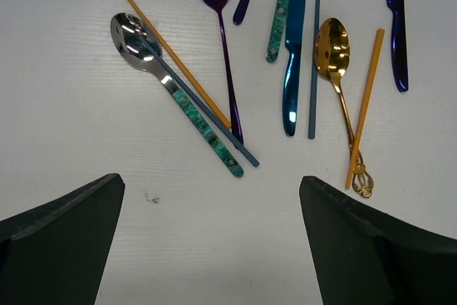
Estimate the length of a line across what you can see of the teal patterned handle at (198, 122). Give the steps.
Real size ≈ 11.5 cm
Edges: (175, 92), (241, 176)
Size in pixels = √((241 − 175)² + (176 − 92)²) = 107 px
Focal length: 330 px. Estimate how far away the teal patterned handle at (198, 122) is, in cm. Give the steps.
Distance = focal length × real size / size in pixels = 330 × 11.5 / 107 = 35.5 cm
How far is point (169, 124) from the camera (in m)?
0.35
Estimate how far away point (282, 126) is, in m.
0.36
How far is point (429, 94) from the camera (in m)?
0.38
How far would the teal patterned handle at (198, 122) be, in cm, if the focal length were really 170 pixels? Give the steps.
Distance = focal length × real size / size in pixels = 170 × 11.5 / 107 = 18.3 cm
